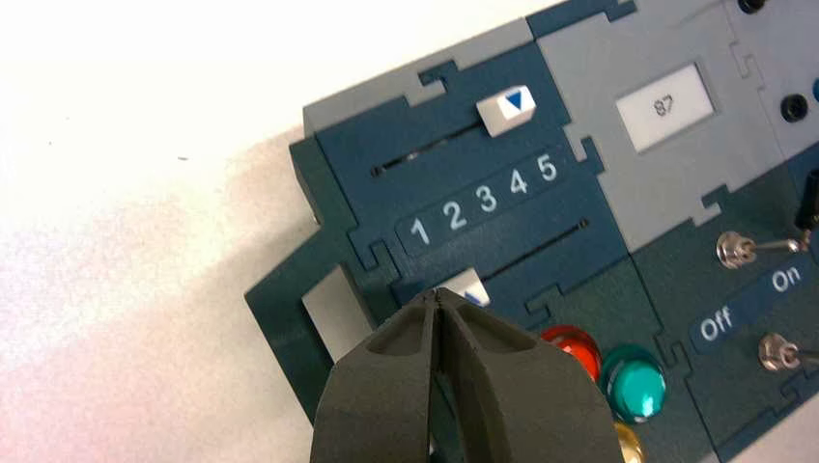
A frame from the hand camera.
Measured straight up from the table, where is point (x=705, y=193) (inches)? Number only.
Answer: 3.4
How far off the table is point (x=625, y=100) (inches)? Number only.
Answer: 3.4
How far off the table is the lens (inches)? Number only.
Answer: 9.5
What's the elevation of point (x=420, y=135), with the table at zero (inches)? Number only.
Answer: 3.4
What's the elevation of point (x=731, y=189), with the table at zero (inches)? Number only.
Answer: 3.4
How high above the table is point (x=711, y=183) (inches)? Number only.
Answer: 3.4
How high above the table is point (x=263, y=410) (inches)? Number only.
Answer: 0.0
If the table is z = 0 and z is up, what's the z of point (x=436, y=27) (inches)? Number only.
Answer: 0.0
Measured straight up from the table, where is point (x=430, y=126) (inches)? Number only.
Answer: 3.4
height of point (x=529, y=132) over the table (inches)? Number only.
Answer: 3.4
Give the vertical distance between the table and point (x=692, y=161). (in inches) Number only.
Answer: 3.4
